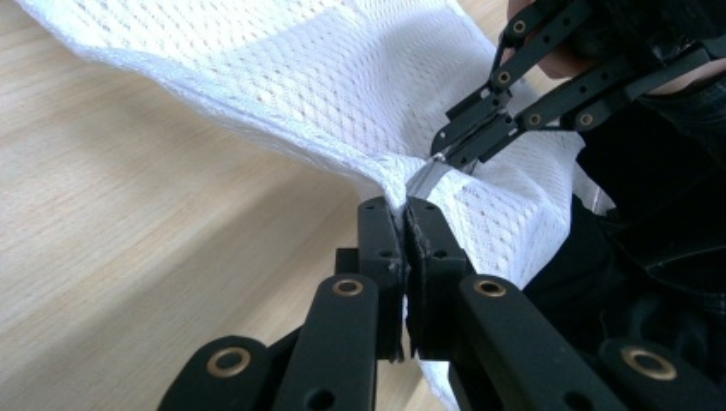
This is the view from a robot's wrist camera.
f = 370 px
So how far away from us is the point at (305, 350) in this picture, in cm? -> 5.6 centimetres.
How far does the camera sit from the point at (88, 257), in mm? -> 113 millimetres.
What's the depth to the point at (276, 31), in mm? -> 183 millimetres.
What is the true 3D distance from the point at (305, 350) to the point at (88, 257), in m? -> 0.095 metres.
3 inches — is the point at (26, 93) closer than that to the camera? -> Nope.
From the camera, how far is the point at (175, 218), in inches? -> 5.1 inches.
